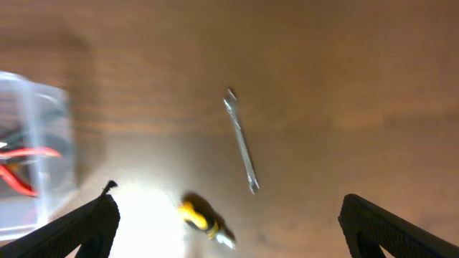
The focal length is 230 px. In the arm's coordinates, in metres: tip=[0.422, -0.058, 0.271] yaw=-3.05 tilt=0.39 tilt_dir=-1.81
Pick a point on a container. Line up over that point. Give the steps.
Container: at (34, 110)
Where the gripper would land: (204, 139)
Gap right in the image: about -0.250 m
Gap up in the image: about 0.045 m
Image right, in the arm's axes = (cos(yaw), sin(yaw)) = (cos(-3.05), sin(-3.05)) = (-0.996, -0.091)
Image up, in the arm's axes = (-sin(yaw), cos(yaw)) = (0.091, -0.996)
Move = gap right * image right + gap up * image up = -0.250 * (-0.996, -0.091) + 0.045 * (0.091, -0.996) = (0.253, -0.022) m
Target = tip + move = (0.422, -0.058) + (0.253, -0.022) = (0.675, -0.080) m
Distance to move = sqrt(0.253^2 + (-0.022)^2) = 0.254 m
Lined up already (within 0.02 m)? 0.254 >= 0.02, so no
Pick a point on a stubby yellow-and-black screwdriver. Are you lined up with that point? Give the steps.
Stubby yellow-and-black screwdriver: at (201, 221)
Where the gripper would land: (204, 139)
Gap right in the image: about -0.005 m
Gap up in the image: about -0.125 m
Image right, in the arm's axes = (cos(yaw), sin(yaw)) = (cos(-3.05), sin(-3.05)) = (-0.996, -0.091)
Image up, in the arm's axes = (-sin(yaw), cos(yaw)) = (0.091, -0.996)
Move = gap right * image right + gap up * image up = -0.005 * (-0.996, -0.091) + (-0.125) * (0.091, -0.996) = (-0.006, 0.125) m
Target = tip + move = (0.422, -0.058) + (-0.006, 0.125) = (0.416, 0.067) m
Distance to move = sqrt((-0.006)^2 + 0.125^2) = 0.125 m
Lined up (within 0.02 m)? 0.125 >= 0.02, so no
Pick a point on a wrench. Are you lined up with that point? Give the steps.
Wrench: at (230, 99)
Where the gripper would land: (204, 139)
Gap right in the image: about 0.041 m
Gap up in the image: about 0.064 m
Image right, in the arm's axes = (cos(yaw), sin(yaw)) = (cos(-3.05), sin(-3.05)) = (-0.996, -0.091)
Image up, in the arm's axes = (-sin(yaw), cos(yaw)) = (0.091, -0.996)
Move = gap right * image right + gap up * image up = 0.041 * (-0.996, -0.091) + 0.064 * (0.091, -0.996) = (-0.035, -0.067) m
Target = tip + move = (0.422, -0.058) + (-0.035, -0.067) = (0.387, -0.125) m
Distance to move = sqrt((-0.035)^2 + (-0.067)^2) = 0.076 m
Lined up (within 0.02 m)? 0.076 >= 0.02, so no
